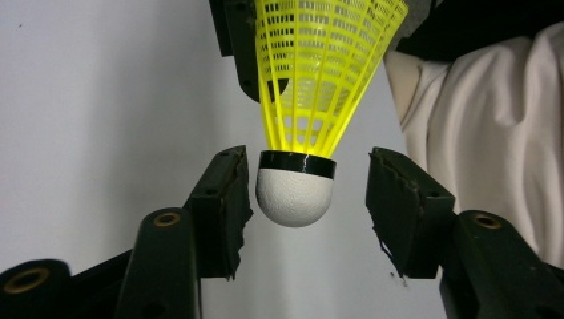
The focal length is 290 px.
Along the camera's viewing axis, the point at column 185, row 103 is 9.3 inches out.
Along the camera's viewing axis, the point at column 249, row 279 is 7.7 inches out.
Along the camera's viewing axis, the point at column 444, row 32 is 13.4 inches out.
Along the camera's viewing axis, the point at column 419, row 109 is 11.2 inches out.
